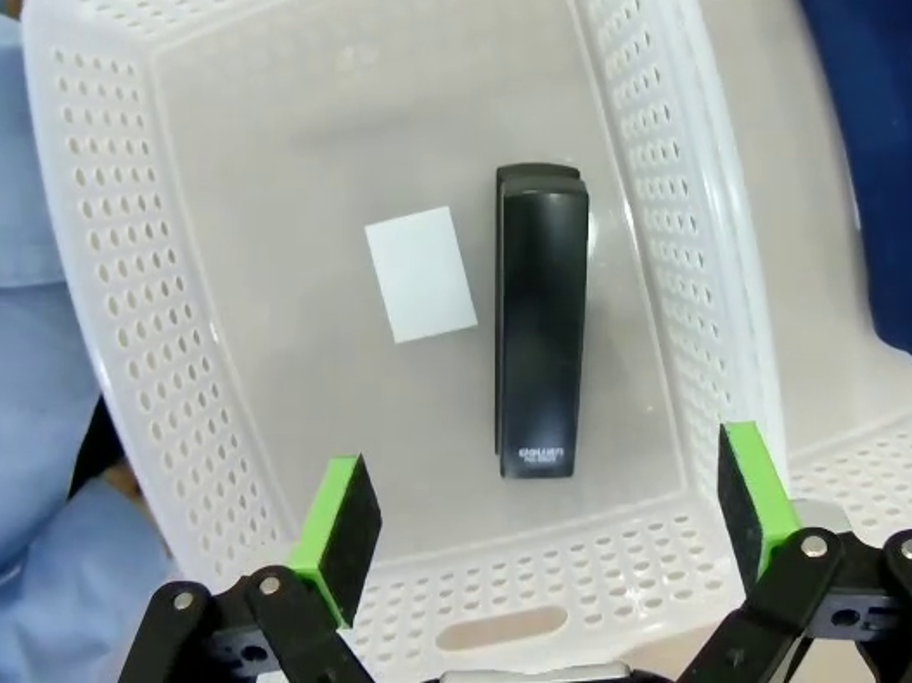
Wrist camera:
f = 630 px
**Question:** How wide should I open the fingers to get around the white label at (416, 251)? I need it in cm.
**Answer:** 3.5

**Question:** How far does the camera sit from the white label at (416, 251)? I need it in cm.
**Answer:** 25.1

